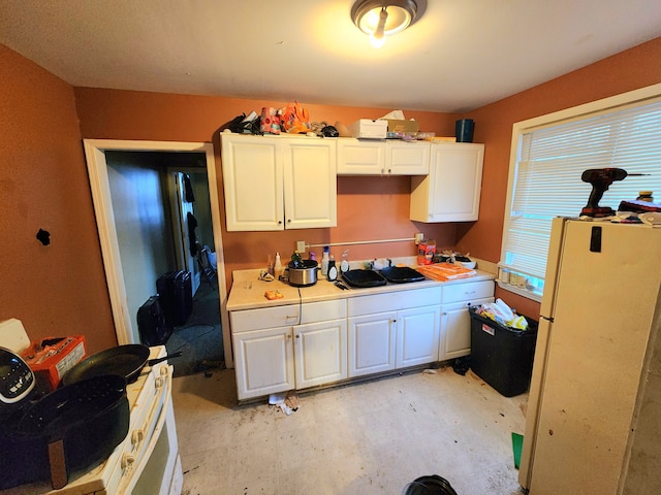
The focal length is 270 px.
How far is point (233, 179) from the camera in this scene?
202 cm

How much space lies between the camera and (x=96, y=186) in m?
2.07

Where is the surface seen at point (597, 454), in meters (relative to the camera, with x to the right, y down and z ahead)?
(1.10, 0.85, 1.09)

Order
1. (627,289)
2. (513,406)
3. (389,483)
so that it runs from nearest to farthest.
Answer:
(627,289) < (389,483) < (513,406)

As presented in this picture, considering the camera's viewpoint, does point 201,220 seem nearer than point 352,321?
No

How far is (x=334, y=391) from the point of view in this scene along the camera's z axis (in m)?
2.26

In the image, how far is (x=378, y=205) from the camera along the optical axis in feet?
8.86

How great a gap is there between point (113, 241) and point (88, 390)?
1.71m

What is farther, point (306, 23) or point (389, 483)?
point (389, 483)

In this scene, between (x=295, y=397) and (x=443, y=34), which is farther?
(x=295, y=397)

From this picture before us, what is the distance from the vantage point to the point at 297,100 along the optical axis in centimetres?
231

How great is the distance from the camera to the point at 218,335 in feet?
10.4

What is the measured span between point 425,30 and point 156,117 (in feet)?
6.60

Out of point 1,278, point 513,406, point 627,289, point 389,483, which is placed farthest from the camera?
point 513,406

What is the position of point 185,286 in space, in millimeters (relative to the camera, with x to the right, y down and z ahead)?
(-1950, 521, 3574)

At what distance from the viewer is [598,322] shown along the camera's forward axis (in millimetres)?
1100

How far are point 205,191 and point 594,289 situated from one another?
6067 mm

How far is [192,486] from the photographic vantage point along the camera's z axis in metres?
1.52

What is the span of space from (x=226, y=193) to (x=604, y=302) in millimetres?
2215

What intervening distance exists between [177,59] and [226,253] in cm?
143

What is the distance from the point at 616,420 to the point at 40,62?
11.2ft

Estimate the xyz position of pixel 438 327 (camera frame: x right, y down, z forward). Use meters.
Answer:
(0.99, 0.73, 2.43)

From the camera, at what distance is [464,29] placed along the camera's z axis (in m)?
1.34
